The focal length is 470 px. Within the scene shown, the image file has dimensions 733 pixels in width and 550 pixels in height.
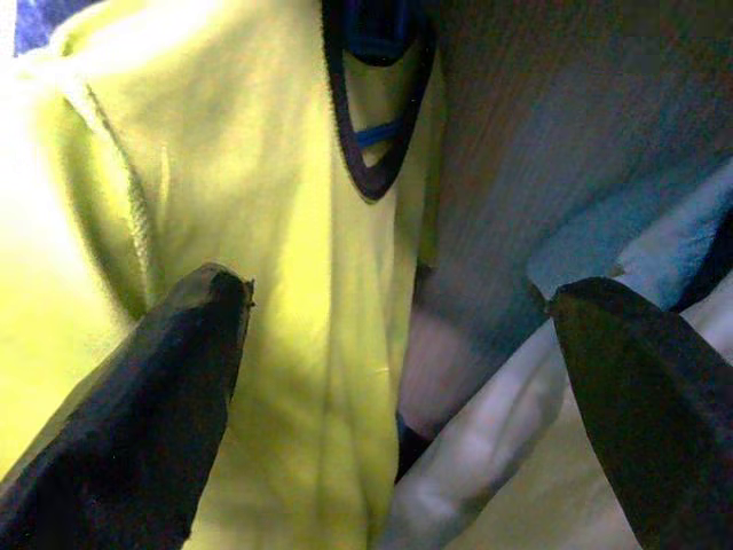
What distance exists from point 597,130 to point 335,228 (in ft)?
0.870

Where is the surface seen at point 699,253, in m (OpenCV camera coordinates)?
(0.155, -0.007, 0.214)

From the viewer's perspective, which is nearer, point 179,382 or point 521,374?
point 179,382

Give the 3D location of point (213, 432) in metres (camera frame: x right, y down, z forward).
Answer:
(-0.026, 0.028, 0.080)

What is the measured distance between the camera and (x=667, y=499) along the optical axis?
0.220 feet

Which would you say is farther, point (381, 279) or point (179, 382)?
point (381, 279)

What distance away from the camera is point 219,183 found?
0.376 ft

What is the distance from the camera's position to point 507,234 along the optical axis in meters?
0.446

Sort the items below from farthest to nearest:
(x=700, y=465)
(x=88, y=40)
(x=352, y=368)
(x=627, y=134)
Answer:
(x=627, y=134)
(x=352, y=368)
(x=88, y=40)
(x=700, y=465)

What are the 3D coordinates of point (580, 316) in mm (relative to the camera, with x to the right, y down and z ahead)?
(42, 9, 90)

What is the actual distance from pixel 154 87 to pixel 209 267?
0.036m

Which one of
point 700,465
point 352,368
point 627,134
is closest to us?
point 700,465

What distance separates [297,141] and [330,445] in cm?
17.1

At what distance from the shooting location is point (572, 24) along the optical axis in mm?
336

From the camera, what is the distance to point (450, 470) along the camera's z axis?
368 mm

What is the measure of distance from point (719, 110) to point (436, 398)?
44.9 centimetres

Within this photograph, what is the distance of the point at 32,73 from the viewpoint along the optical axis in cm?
7.3

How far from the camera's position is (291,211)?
6.41 inches

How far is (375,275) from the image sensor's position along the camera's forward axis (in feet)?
0.918

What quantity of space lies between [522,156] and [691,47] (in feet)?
0.437

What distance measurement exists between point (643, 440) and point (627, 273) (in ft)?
0.662

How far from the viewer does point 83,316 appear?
8.7 centimetres

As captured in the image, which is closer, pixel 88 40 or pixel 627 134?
pixel 88 40
